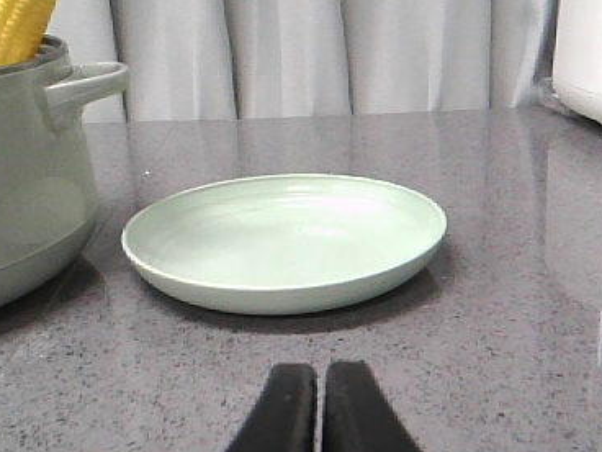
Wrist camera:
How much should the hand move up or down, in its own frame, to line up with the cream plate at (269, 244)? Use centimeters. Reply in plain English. The up/down offset of the cream plate at (269, 244) from the tool axis, in the end effector's frame, is 13.0 cm down.
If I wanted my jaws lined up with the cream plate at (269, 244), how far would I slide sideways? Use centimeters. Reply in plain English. The side offset from the fingertips to the cream plate at (269, 244) works out to 3.2 cm to the left.
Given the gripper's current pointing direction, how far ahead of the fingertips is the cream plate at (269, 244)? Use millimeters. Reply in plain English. Only counting the approach direction, the cream plate at (269, 244) is forward of the fingertip plane by 376 mm.
